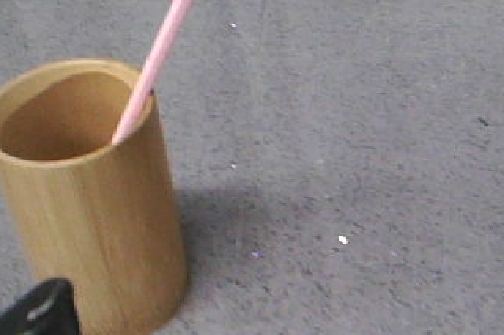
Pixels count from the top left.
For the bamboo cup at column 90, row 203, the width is 7 cm.
